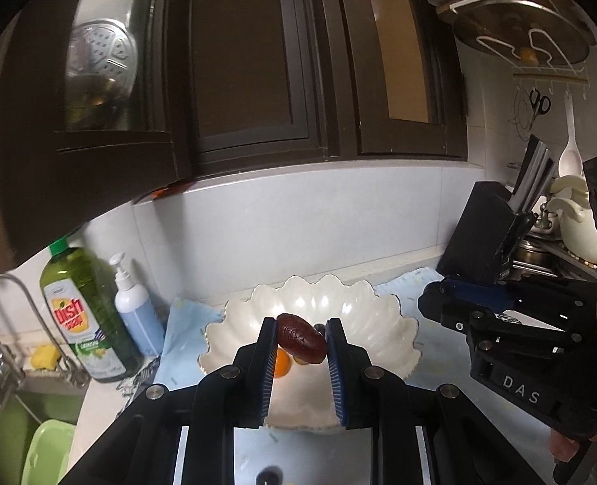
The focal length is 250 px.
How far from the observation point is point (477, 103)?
1.513 ft

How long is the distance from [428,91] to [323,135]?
308mm

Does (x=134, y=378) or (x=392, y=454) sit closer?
(x=392, y=454)

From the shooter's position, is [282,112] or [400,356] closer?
[400,356]

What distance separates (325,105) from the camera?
0.465m

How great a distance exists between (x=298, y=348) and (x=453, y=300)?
0.325 feet

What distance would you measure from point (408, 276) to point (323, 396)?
30.4cm

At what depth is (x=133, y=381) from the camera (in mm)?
289

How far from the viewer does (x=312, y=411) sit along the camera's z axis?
0.243m

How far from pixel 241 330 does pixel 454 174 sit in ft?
1.778

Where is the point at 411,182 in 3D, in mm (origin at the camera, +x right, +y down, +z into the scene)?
(220, -122, 450)

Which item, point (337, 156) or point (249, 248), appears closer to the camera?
point (249, 248)

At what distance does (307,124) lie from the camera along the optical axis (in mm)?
505

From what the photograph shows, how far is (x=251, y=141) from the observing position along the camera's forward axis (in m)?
0.487

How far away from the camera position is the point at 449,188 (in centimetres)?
48.3

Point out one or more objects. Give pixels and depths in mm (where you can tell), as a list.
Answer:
- dark berry [269,479]
- dark red oblong fruit [300,342]: 108 mm

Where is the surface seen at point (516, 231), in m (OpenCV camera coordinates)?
(0.364, -0.027, 0.303)

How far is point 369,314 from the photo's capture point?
1.193ft
